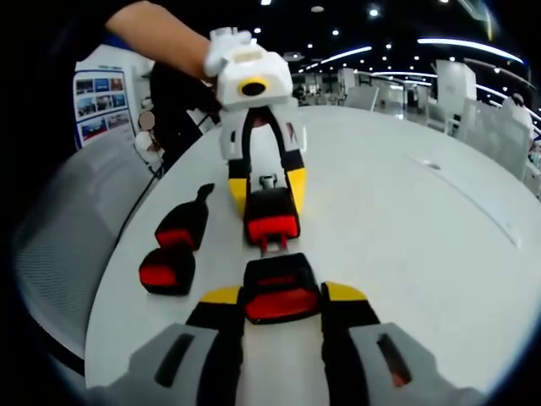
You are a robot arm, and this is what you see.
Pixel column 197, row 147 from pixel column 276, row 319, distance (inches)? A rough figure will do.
27 inches
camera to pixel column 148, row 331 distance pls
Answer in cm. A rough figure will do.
10 centimeters
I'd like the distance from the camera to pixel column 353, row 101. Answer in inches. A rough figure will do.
51 inches
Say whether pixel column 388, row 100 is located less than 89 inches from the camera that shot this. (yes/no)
no
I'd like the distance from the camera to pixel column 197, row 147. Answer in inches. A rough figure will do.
25 inches
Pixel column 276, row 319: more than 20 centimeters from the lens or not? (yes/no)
no
